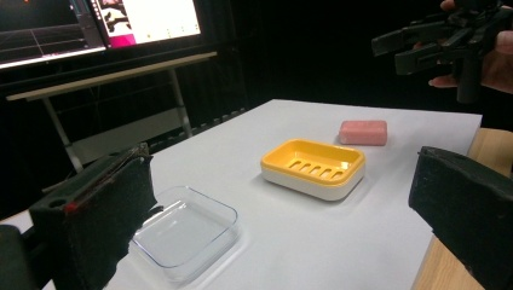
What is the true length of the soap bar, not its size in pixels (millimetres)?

74 millimeters

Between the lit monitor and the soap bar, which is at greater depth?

the lit monitor

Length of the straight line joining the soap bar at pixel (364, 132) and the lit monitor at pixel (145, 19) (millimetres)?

1687 millimeters

